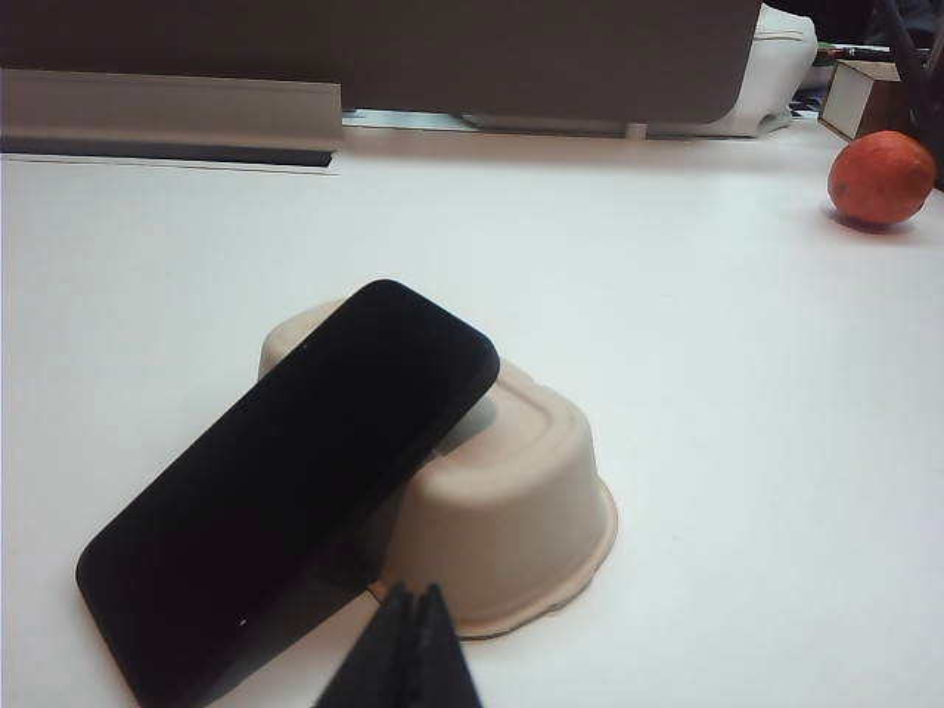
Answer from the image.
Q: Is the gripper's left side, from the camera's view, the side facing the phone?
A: yes
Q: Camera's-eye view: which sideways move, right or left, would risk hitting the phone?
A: left
